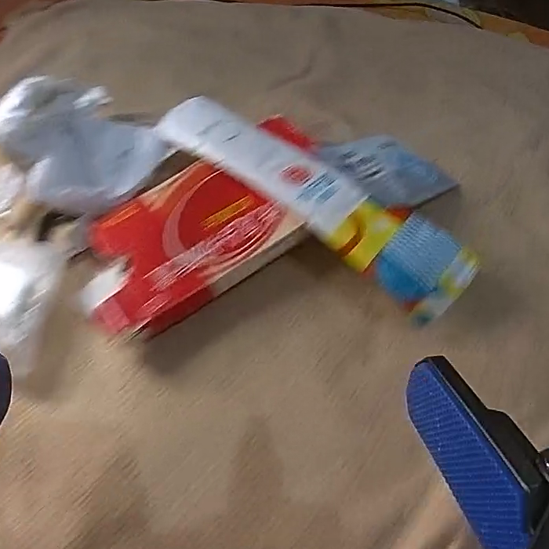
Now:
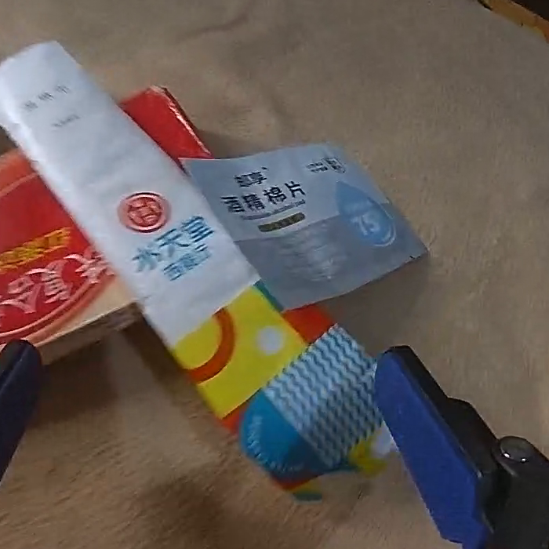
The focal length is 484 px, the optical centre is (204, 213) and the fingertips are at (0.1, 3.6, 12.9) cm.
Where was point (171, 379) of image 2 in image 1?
[321, 273]
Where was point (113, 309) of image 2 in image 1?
[289, 231]
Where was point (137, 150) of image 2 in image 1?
[280, 147]
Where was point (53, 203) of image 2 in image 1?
[236, 184]
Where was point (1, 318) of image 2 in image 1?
[219, 250]
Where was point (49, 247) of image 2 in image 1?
[239, 208]
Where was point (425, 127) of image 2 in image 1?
[446, 115]
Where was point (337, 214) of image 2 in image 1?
[400, 168]
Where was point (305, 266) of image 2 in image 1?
[390, 192]
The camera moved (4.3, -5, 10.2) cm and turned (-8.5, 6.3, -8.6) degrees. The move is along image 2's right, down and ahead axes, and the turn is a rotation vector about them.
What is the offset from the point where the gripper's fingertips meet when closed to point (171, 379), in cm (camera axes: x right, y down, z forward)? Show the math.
Same point in image 1: (321, 273)
Lens distortion: small
Without the rotation = (321, 273) rotated by (8.5, -6.3, 8.6) degrees = (261, 213)
Shift in y = 213 − 379 = -166 px
Pixels from centre = 213 − 213 = 0 px
Depth = (focal length × move down − pixels from centre × move ahead) ÷ shift = (484 × (-5) − 0 × 10.2) ÷ (-166) = (-2420 − 0) ÷ (-166) = -2420 ÷ (-166) = 14.6 cm
Right of the camera ≈ -1.1 cm
Down from the camera ≈ 5.2 cm
Offset = (right, down, depth) − fingertips = (-1.1, 5.2, 14.6) − (0.1, 3.6, 12.9) = (-1.2, 1.6, 1.7) cm
Would closing now pinch that exact spot? no
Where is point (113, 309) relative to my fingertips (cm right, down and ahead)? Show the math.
Same point in image 1: (289, 231)
Lens distortion: small
Without the rotation = (289, 231) rotated by (8.5, -6.3, 8.6) degrees = (237, 168)
Shift in y = 168 − 309 = -141 px
Pixels from centre = 168 − 213 = -45 px
Depth = (focal length × move down − pixels from centre × move ahead) ÷ shift = (484 × (-5) − (-45) × 10.2) ÷ (-141) = (-2420 − (-459)) ÷ (-141) = -1961 ÷ (-141) = 13.9 cm
Right of the camera = (x − centre x) × depth ÷ focal length = (113 − 204) × 13.9 ÷ 484 = -2.6 cm
Down from the camera = (y − centre y) × depth ÷ focal length = (309 − 213) × 13.9 ÷ 484 = 2.8 cm
Offset = (right, down, depth) − fingertips = (-2.6, 2.8, 13.9) − (0.1, 3.6, 12.9) = (-2.7, -0.8, 1.0) cm
Would closing now pinch that exact spot? maybe
